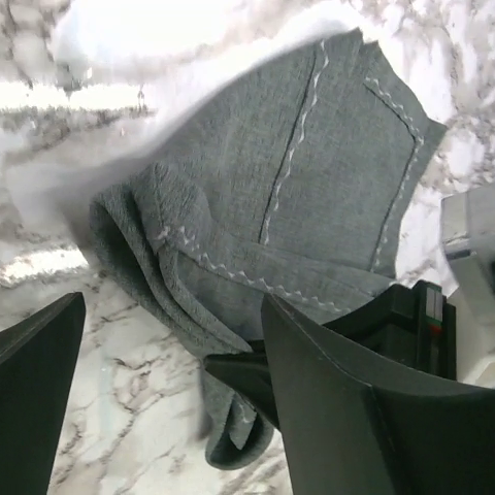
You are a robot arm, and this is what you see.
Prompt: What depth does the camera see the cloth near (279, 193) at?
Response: about 26.4 centimeters

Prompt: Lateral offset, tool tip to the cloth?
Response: right: 6.6 centimeters

